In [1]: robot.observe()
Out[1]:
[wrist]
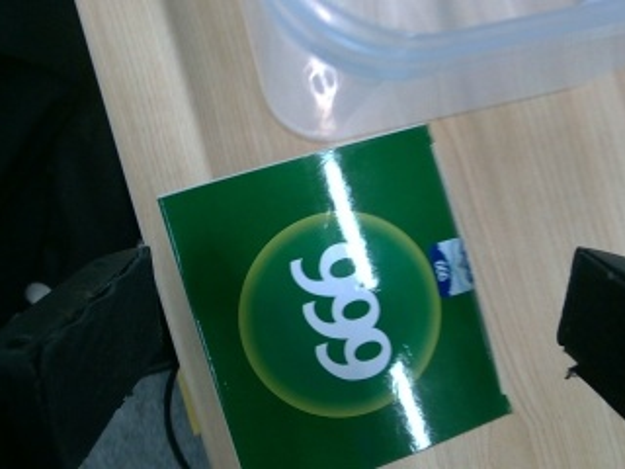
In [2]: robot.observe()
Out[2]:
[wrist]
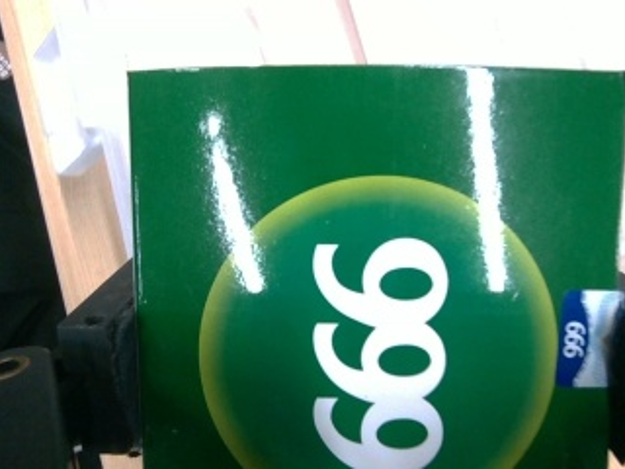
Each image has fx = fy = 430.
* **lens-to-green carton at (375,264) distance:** 6.7 cm.
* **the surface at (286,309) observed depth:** 6.8 cm.
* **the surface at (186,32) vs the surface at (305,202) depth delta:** 23.2 cm.
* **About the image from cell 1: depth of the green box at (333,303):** 11.3 cm.
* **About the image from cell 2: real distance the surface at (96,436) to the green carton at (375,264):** 5.4 cm.
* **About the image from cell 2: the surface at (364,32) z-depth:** 32.4 cm.
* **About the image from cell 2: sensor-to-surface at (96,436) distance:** 7.0 cm.
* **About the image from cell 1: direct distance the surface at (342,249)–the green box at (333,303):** 1.5 cm.
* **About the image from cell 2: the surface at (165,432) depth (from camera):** 7.1 cm.
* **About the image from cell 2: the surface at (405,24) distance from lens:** 33.1 cm.
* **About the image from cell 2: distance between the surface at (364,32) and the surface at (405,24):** 3.6 cm.
